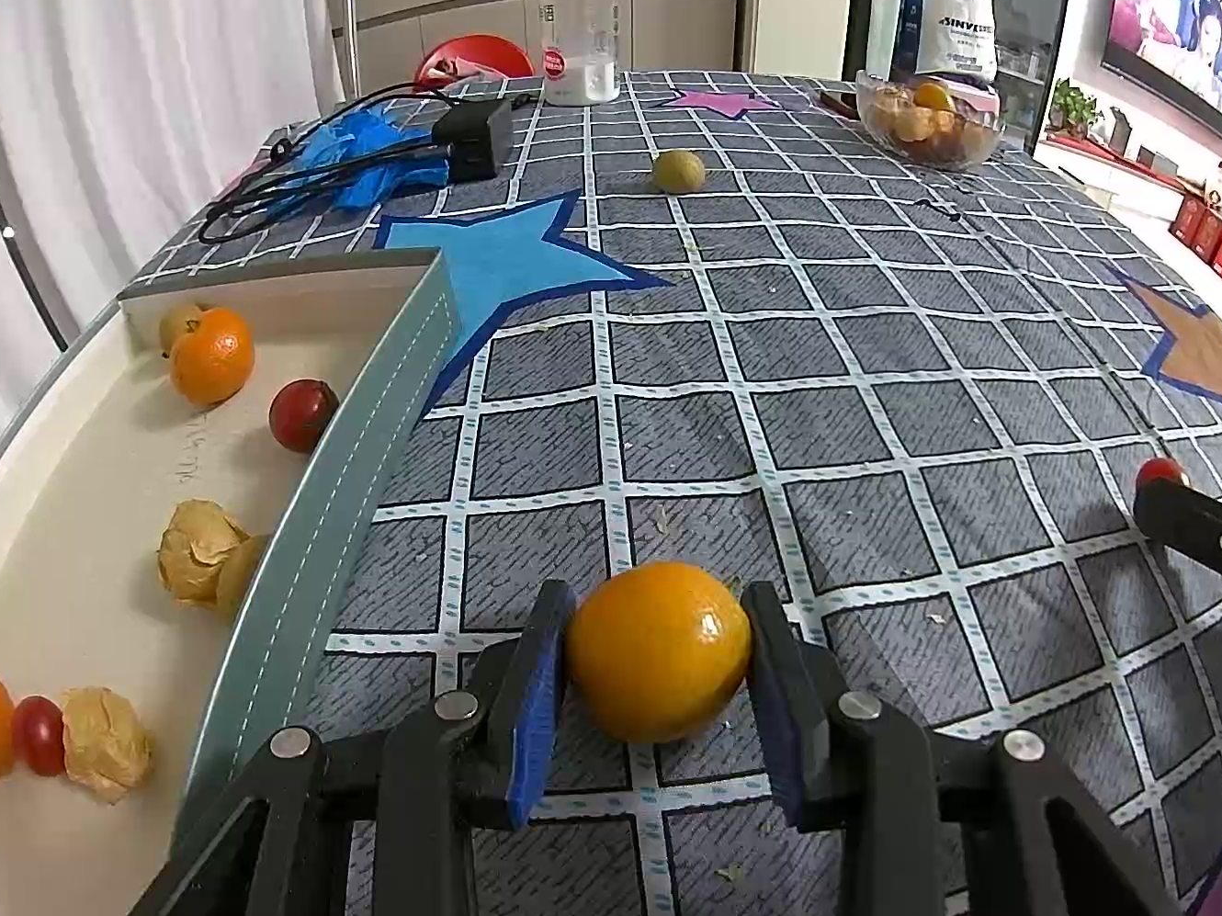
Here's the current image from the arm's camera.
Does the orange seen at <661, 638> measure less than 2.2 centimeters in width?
no

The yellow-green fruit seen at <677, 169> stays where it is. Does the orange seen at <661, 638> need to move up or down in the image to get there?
up

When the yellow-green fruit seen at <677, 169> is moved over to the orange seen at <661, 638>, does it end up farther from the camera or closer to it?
closer

